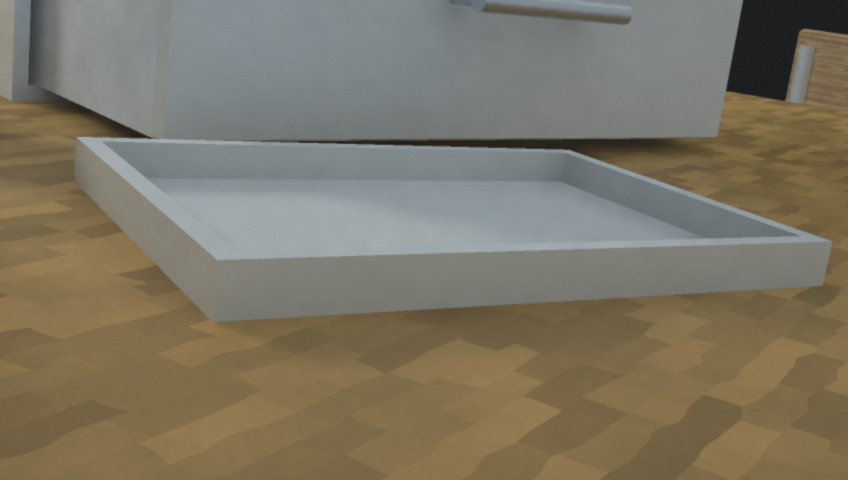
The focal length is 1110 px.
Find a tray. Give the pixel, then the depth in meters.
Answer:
[423, 213], 0.435 meters

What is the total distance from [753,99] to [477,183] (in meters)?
0.710

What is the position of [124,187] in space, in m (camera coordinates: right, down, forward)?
(-0.099, -0.017, 0.367)

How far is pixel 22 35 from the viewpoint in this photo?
0.580 meters

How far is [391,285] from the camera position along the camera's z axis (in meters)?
0.319

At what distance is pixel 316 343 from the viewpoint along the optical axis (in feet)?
0.945

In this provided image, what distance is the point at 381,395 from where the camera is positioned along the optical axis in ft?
0.852

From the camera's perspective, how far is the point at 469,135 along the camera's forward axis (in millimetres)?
586

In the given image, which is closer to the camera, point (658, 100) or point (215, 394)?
point (215, 394)

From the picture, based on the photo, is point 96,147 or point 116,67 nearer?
point 96,147

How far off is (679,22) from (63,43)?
1.163ft

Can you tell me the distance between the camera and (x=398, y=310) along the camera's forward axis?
322 mm

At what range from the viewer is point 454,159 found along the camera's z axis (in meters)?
0.504

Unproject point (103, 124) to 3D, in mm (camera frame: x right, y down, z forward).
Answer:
(-160, -58, 553)

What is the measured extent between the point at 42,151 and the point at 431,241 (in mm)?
189

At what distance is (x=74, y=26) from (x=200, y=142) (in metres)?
0.150

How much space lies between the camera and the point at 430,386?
26.9cm
